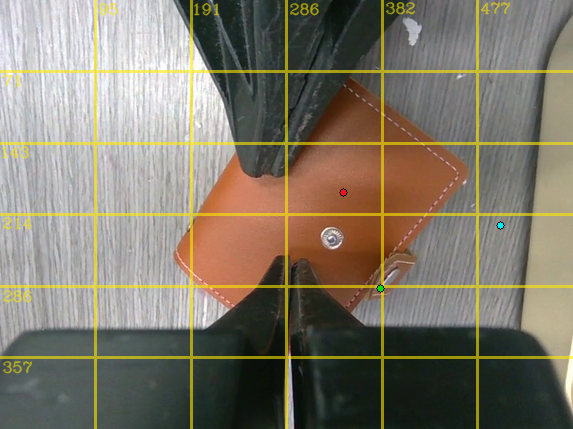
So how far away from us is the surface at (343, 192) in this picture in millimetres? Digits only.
146
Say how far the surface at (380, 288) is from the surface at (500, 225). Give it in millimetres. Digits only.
67
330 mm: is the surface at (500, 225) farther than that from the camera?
no
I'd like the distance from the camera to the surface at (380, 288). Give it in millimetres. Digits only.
154
